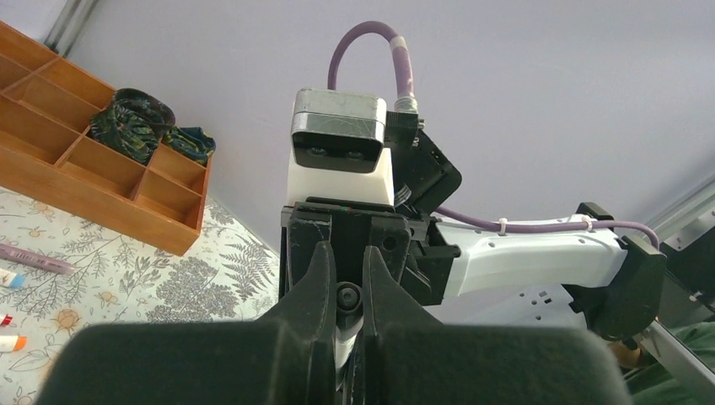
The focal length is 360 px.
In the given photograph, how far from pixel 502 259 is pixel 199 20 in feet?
2.137

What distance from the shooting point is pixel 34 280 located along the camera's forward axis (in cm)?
34.4

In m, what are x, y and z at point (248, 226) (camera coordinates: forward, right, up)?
(0.681, -0.209, -0.038)

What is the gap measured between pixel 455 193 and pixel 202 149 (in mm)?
469

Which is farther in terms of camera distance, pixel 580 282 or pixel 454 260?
pixel 580 282

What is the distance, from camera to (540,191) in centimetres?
66.4

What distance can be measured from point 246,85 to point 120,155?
0.268 meters

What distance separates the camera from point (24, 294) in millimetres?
330

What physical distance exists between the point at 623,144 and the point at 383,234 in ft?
2.110

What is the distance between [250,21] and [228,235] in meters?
0.380

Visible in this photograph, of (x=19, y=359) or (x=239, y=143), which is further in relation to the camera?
(x=239, y=143)

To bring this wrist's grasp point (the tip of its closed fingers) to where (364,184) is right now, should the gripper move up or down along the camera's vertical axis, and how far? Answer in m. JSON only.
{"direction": "up", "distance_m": 0.031}

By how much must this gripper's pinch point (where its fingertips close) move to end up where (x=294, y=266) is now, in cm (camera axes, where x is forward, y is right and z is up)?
(3.1, -3.0, -1.1)

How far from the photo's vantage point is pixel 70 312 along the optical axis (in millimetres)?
347

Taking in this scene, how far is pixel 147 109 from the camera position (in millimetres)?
575

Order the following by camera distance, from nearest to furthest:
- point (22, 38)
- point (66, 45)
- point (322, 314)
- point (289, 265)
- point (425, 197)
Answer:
point (322, 314)
point (289, 265)
point (425, 197)
point (22, 38)
point (66, 45)

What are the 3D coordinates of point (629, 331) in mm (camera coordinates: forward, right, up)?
(372, 281, -130)

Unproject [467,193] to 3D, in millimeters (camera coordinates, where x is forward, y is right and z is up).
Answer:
(677, 202, 24)

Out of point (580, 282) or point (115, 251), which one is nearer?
point (580, 282)

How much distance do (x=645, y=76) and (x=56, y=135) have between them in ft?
2.858

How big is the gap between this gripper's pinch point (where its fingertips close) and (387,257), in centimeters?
3.8

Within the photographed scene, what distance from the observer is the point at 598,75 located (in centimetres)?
59.8

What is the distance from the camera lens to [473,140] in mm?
652

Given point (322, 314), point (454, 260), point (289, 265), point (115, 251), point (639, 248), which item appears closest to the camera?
point (322, 314)

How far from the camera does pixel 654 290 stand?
0.347 metres

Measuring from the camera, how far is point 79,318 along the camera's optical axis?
1.146ft

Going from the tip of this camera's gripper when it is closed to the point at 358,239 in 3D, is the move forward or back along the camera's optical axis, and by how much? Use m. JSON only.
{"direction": "forward", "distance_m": 0.041}
